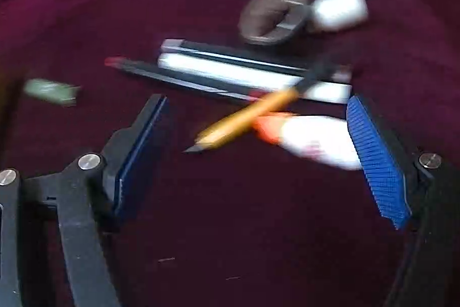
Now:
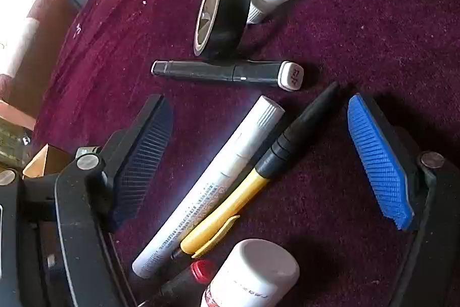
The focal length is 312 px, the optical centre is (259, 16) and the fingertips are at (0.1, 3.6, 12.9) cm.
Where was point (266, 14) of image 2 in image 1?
[309, 34]
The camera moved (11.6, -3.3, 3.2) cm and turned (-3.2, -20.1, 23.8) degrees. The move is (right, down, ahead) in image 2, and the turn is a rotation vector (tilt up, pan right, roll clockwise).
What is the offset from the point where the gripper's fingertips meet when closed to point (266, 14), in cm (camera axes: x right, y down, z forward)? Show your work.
In image 1: (309, 34)
Lens distortion: small
Without the rotation = (309, 34) rotated by (3.2, 20.1, -23.8) degrees = (430, -31)
Shift in x = 430 - 266 = 164 px
Pixels from centre = 430 - 259 = 171 px
Depth = (focal length · move right - pixels from centre · move ahead) / shift = (312 · 11.6 - 171 · 3.2) / 164 = (3619.2 - 547.2) / 164 = 3072 / 164 = 18.7 cm
Right of the camera = (x - centre x) · depth / focal length = (266 - 259) · 18.7 / 312 = 0.4 cm
Down from the camera = (y - centre y) · depth / focal length = (14 - 16) · 18.7 / 312 = -0.1 cm
From the fingertips = (right, down, depth) - fingertips = (0.4, -0.1, 18.7) - (0.1, 3.6, 12.9) = (0.3, -3.7, 5.8) cm
Is that point where the fingertips would close? no
